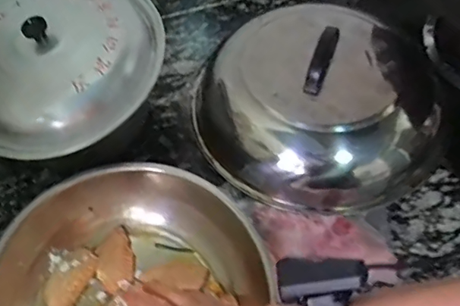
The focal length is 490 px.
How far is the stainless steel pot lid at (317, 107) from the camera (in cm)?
64.2
